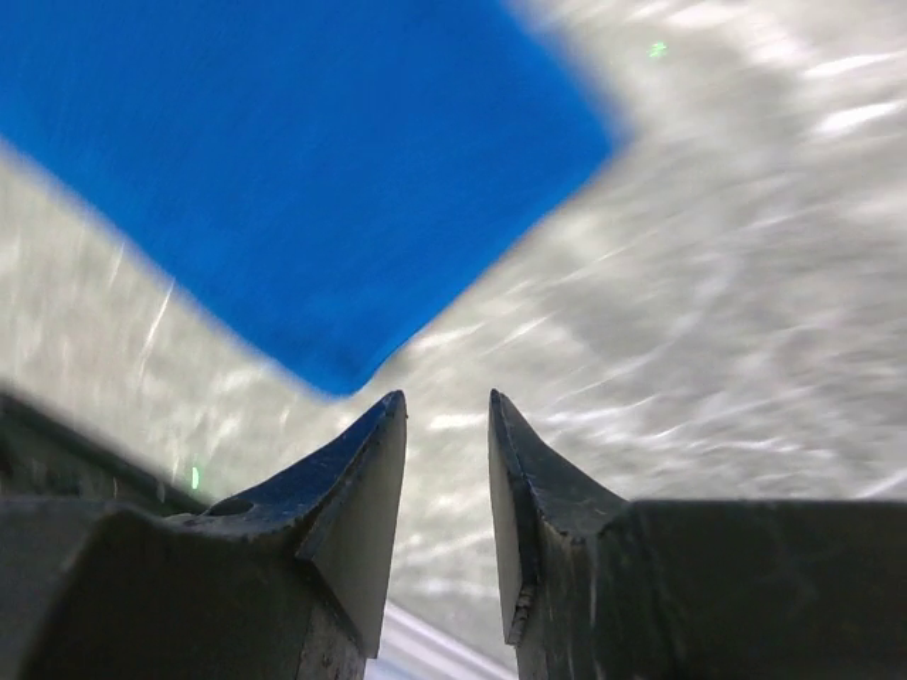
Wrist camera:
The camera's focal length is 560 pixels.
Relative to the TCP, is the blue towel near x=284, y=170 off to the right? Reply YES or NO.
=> NO
